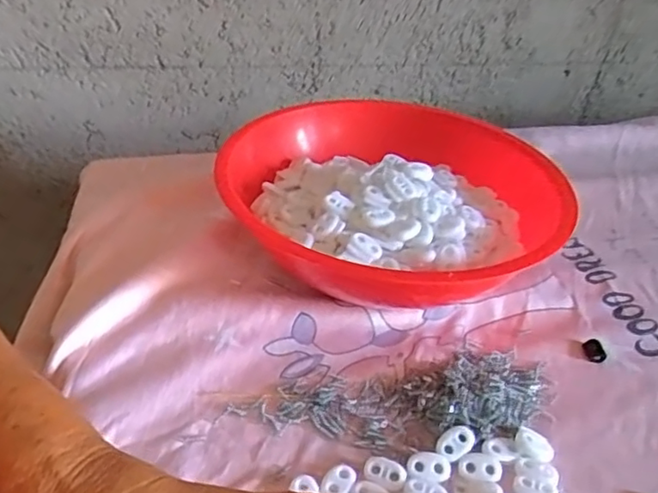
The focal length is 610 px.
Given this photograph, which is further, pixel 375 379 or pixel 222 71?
pixel 222 71

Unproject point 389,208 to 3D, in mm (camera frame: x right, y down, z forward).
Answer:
(40, -25, 403)

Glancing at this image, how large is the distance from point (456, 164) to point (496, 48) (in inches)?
15.35

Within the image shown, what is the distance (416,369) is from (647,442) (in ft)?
0.455

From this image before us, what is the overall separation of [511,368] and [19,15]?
0.601 metres

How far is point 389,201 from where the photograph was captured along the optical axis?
16.06 inches

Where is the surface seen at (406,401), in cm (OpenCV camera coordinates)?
(4.6, 9.2, 36.0)

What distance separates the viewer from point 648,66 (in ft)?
3.006

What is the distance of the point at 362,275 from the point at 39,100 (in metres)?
0.528

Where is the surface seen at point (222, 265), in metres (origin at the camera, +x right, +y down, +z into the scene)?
(-0.078, 0.014, 0.446)

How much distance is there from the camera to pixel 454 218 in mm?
399

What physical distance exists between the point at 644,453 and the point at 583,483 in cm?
4.7

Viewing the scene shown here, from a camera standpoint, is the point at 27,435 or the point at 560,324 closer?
the point at 27,435

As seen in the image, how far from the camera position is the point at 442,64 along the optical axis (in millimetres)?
823

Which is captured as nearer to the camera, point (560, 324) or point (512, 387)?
point (512, 387)

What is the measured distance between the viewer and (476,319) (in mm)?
428

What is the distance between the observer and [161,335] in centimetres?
38.9

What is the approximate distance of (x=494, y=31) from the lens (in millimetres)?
801

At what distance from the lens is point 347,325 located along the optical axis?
1.351ft

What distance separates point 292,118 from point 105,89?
12.71 inches

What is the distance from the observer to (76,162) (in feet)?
2.461

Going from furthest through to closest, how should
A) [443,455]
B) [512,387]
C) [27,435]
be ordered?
[512,387] → [443,455] → [27,435]

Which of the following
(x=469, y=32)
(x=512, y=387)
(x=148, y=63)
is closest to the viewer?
(x=512, y=387)
